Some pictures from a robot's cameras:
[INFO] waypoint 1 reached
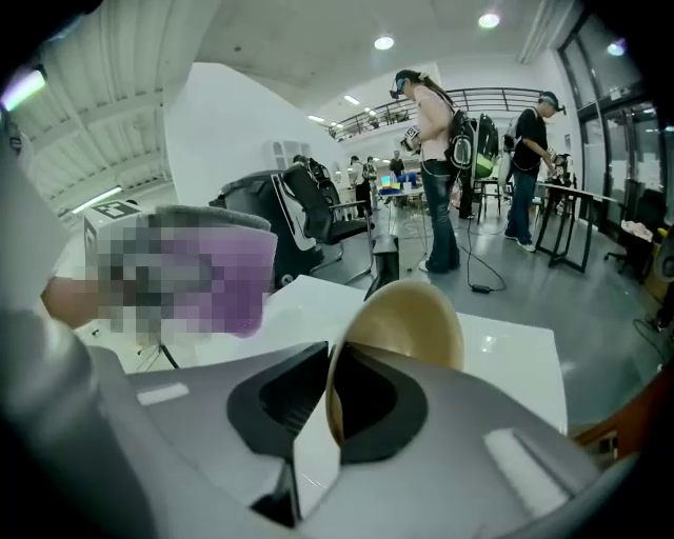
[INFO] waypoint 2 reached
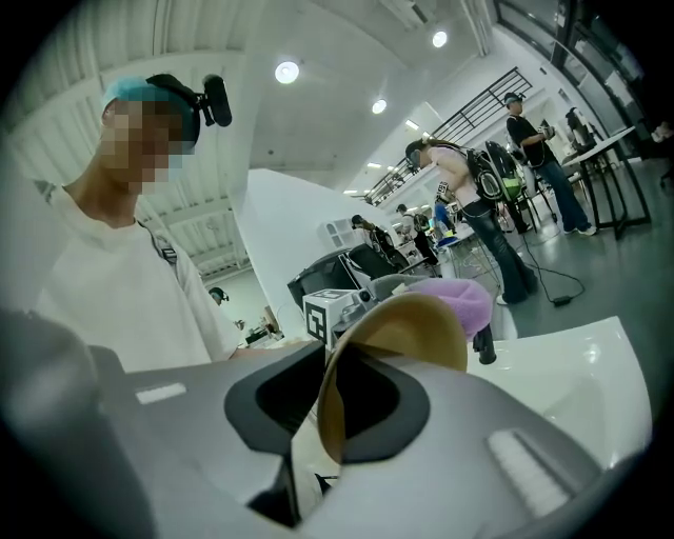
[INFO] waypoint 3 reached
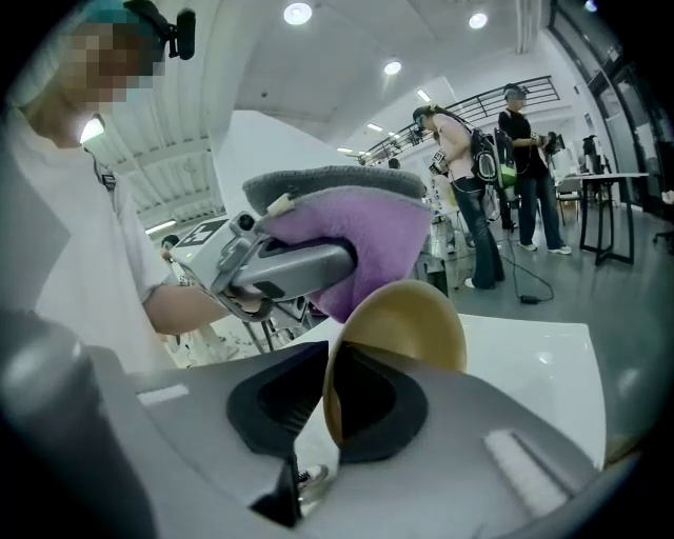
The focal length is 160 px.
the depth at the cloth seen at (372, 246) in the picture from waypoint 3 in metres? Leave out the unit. 0.094
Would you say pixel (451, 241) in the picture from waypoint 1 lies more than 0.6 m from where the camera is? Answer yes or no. yes
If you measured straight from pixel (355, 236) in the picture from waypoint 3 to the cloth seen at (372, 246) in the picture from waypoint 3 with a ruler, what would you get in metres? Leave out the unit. 0.012
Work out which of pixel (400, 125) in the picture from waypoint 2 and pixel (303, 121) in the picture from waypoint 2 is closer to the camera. pixel (303, 121) in the picture from waypoint 2
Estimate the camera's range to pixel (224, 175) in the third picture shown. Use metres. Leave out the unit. 1.385
